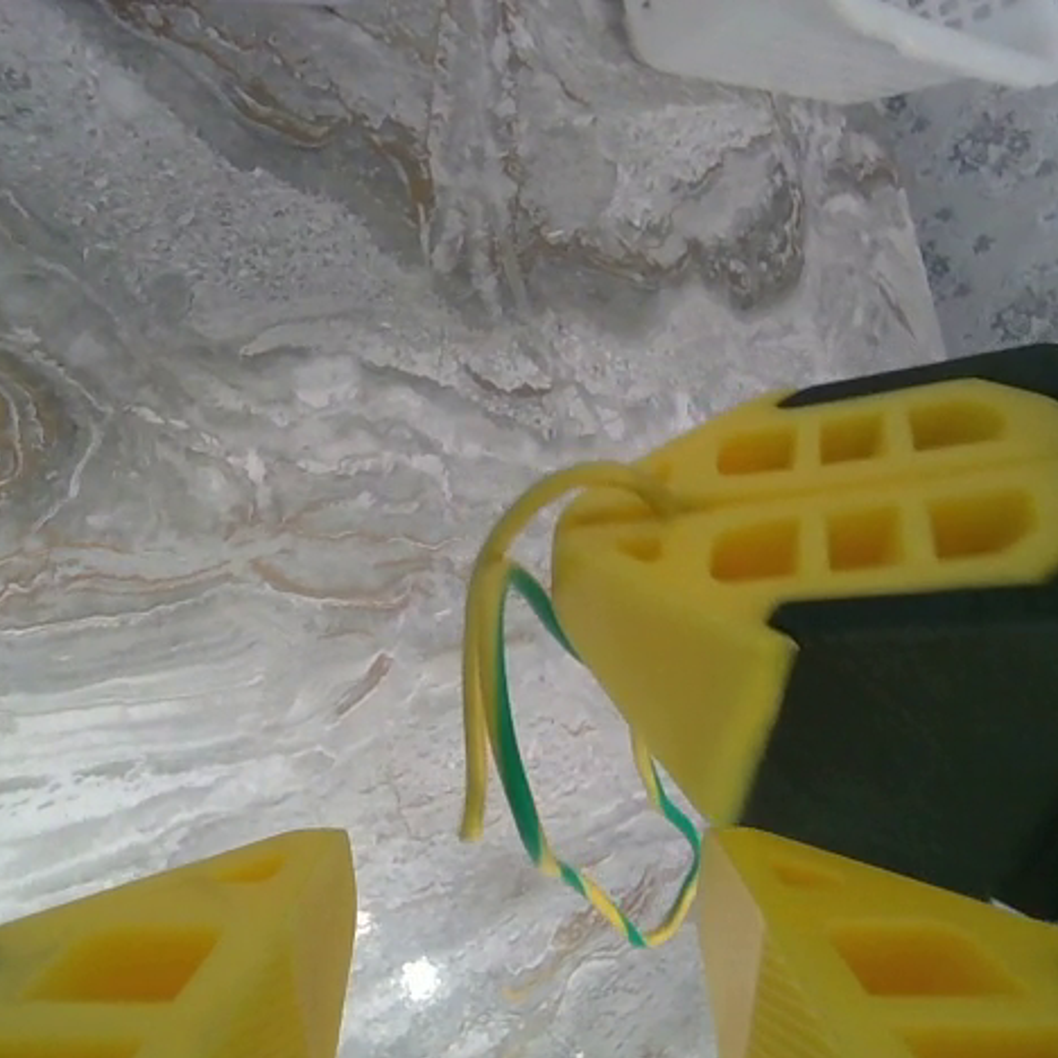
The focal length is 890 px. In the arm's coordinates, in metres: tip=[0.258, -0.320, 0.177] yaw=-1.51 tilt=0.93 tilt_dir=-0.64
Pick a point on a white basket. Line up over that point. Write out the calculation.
White basket: pixel (835, 50)
Going straight down, the gripper lands at: (90, 798)
Gap right in the picture: about 0.242 m
Gap up in the picture: about 0.293 m
Picture right, in the arm's axes = (cos(yaw), sin(yaw)) = (cos(-1.51), sin(-1.51)) = (0.061, -0.998)
Picture up, in the arm's axes = (-sin(yaw), cos(yaw)) = (0.998, 0.061)
Move = gap right * picture right + gap up * picture up = 0.242 * (0.061, -0.998) + 0.293 * (0.998, 0.061) = (0.307, -0.224) m
New position = tip + move = (0.258, -0.320) + (0.307, -0.224) = (0.565, -0.544) m
Distance to move = sqrt(0.307^2 + (-0.224)^2) = 0.380 m
Already lined up (within 0.02 m)? 0.380 >= 0.02, so no
